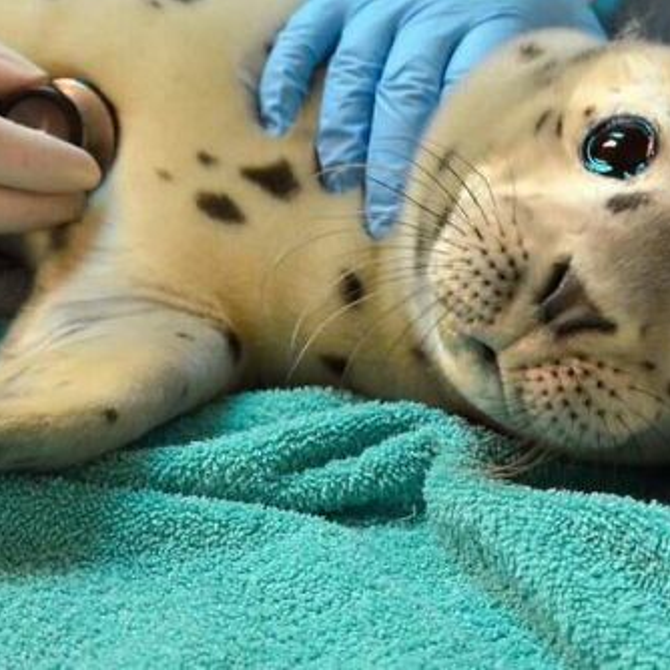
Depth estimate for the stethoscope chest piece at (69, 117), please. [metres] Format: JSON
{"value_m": 0.787}
